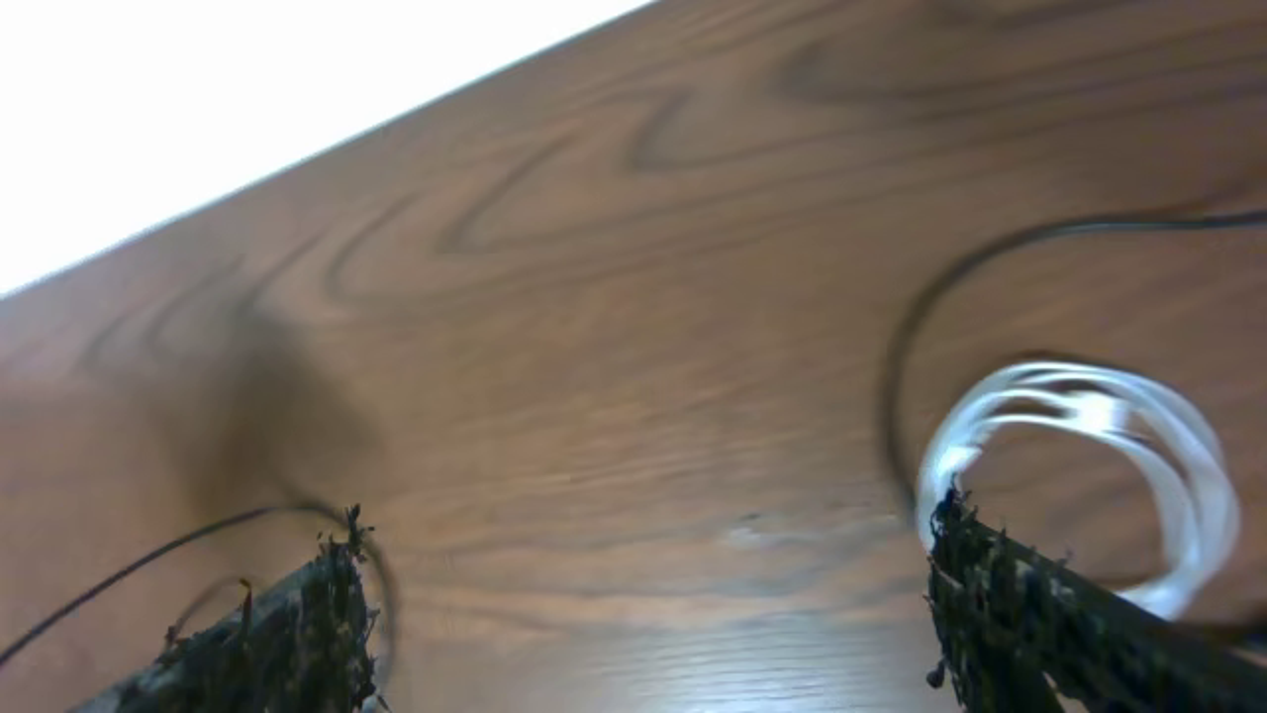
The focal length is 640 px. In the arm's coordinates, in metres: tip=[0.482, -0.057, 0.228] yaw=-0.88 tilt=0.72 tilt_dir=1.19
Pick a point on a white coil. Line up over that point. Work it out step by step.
White coil: at (1083, 399)
Going straight down, the gripper lands at: (821, 514)
Offset right in the image: about 0.112 m
Offset up in the image: about 0.050 m
Image right, in the arm's axes = (cos(yaw), sin(yaw)) = (cos(-0.88), sin(-0.88)) = (0.637, -0.771)
Image up, in the arm's axes = (-sin(yaw), cos(yaw)) = (0.771, 0.637)
Move = offset right * image right + offset up * image up = 0.112 * (0.637, -0.771) + 0.050 * (0.771, 0.637) = (0.110, -0.055) m
Goal = tip + move = (0.482, -0.057) + (0.110, -0.055) = (0.592, -0.112) m
Distance to move = sqrt(0.110^2 + (-0.055)^2) = 0.123 m
Lined up before the move (within 0.02 m)? 0.123 >= 0.02, so no
